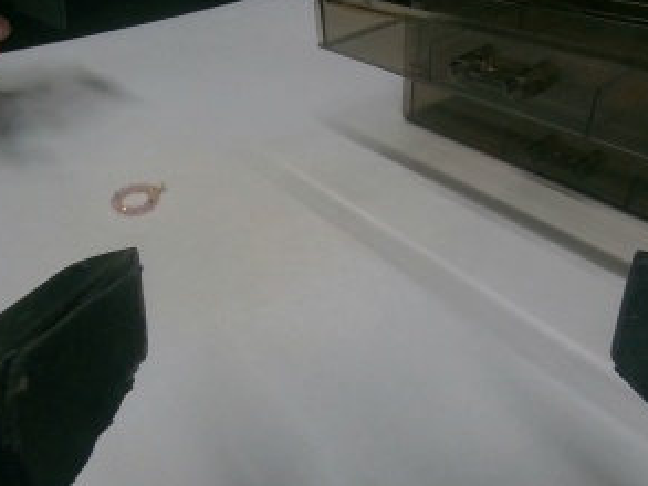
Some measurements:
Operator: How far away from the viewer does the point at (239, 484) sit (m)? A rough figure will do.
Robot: 0.15
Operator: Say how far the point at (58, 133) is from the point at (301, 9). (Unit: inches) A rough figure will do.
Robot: 14
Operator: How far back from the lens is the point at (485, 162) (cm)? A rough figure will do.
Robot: 29
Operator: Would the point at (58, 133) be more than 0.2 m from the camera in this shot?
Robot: Yes
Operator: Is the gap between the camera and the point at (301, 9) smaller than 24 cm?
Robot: No
